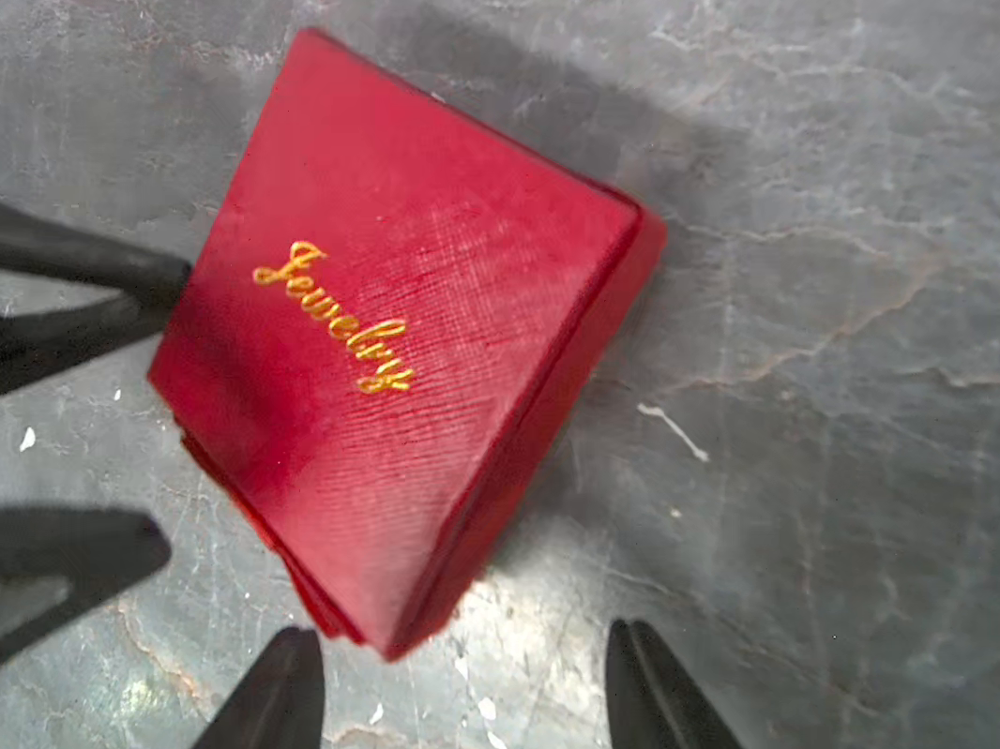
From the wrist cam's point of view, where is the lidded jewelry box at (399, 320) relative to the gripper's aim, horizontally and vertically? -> Left: 0.5 inches, then up: 1.3 inches
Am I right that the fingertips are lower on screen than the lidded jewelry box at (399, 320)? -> Yes
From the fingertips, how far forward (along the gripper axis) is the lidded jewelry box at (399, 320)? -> ~1.4 inches
